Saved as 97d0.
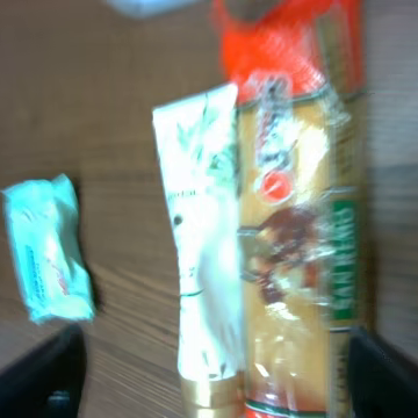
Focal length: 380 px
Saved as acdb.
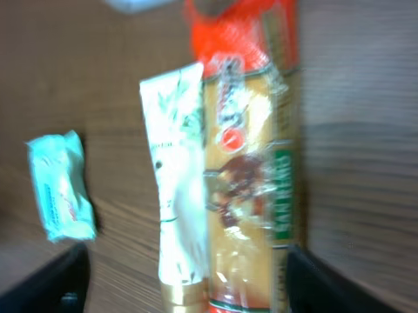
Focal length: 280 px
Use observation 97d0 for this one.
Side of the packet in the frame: left.
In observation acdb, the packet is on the left.
